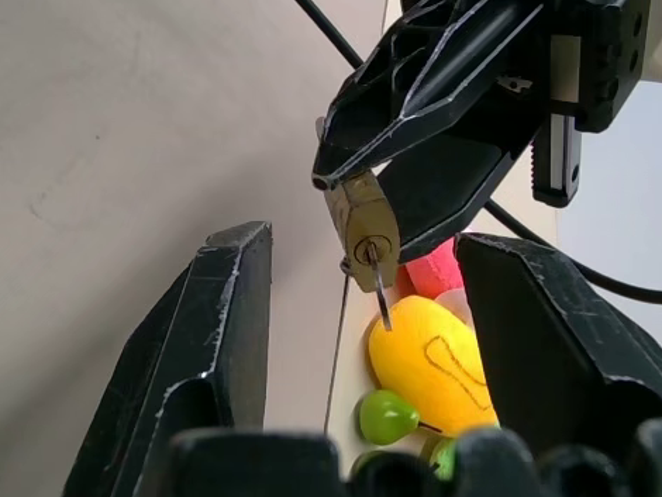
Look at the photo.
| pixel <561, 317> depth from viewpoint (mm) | 69 |
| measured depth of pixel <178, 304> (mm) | 72 |
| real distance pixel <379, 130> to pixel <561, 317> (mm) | 49 |
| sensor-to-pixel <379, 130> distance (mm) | 103 |
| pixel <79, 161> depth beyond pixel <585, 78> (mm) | 74 |
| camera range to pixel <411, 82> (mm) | 107 |
